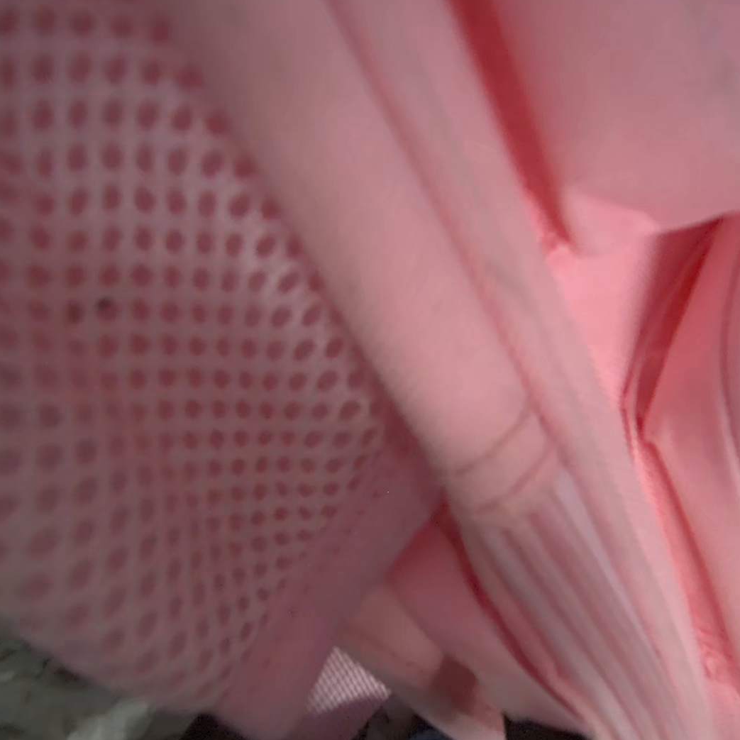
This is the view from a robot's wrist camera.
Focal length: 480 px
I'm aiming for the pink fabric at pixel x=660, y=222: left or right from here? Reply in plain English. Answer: That's right.
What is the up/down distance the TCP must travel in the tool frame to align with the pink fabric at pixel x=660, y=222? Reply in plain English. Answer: Shift 0.080 meters up to line up.
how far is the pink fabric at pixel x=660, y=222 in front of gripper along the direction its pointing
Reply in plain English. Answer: Roughly 0.009 meters.
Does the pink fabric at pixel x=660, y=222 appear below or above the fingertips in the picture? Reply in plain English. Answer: The pink fabric at pixel x=660, y=222 appears above the fingertips in the picture.
